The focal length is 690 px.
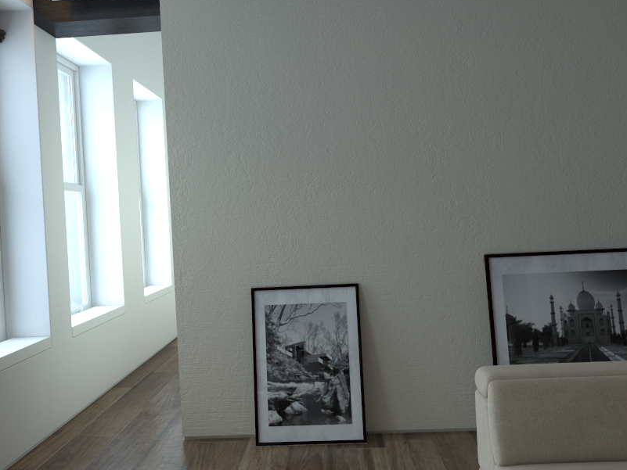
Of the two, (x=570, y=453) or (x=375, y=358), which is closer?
(x=570, y=453)

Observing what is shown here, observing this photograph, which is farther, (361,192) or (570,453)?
(361,192)

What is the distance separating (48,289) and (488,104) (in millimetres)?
3272

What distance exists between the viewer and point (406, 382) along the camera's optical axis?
454 cm

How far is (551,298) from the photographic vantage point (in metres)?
4.44

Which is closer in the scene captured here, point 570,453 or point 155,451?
point 570,453

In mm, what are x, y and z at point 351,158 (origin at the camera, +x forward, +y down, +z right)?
(4513, -498, 248)

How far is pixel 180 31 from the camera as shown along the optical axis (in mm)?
4520

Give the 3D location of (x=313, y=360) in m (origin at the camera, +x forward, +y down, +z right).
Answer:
(4.45, 0.81, 0.00)

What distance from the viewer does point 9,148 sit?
486 centimetres

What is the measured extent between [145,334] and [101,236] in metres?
1.29

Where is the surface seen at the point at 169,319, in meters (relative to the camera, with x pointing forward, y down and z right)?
(8.42, 1.03, -1.76)

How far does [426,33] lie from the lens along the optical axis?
4.48m

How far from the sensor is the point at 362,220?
4519 millimetres

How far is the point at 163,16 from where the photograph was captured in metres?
4.52

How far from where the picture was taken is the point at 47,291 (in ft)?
16.0

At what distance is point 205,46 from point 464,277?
2256 mm

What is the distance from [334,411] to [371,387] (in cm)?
31

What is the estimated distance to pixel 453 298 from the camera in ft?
14.8

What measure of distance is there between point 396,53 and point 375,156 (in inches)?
26.6

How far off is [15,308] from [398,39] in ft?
10.6
